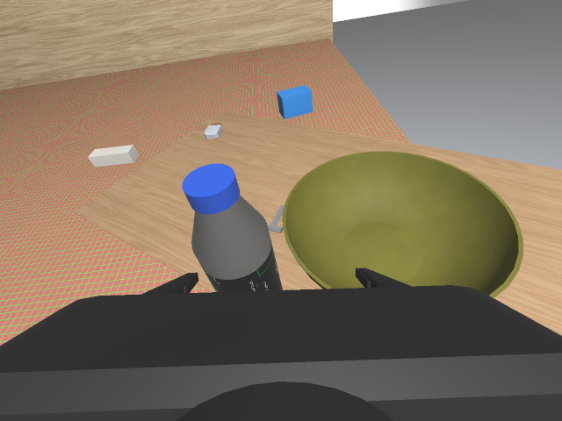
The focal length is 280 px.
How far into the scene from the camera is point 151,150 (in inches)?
20.08

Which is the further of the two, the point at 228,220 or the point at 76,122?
the point at 76,122

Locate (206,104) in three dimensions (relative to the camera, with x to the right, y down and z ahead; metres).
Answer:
(-0.170, -0.242, 0.631)

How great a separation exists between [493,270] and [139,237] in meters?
0.37

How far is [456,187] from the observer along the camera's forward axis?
0.922 feet

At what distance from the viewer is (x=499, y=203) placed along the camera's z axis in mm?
241

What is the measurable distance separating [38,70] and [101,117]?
1.680 feet

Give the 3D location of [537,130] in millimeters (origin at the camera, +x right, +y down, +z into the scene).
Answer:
(1456, -455, 1560)

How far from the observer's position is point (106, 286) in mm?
303

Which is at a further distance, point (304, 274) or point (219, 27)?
point (219, 27)

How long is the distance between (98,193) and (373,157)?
1.348 ft

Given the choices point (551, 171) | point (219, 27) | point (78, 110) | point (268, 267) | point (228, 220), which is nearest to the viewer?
point (228, 220)

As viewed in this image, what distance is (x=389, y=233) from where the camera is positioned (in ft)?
0.99

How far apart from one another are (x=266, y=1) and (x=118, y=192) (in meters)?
0.75

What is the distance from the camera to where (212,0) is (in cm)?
81.3

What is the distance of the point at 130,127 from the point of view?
59.4cm

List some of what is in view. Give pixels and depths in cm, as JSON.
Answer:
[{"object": "plug", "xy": [213, 131], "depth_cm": 50.4}, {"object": "block", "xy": [295, 102], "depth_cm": 51.6}, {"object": "bottle", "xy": [229, 233], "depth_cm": 16.2}, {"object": "bowl", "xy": [401, 224], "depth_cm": 30.7}, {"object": "hex key", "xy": [275, 221], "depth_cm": 33.1}]

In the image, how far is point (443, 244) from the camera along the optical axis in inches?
10.85
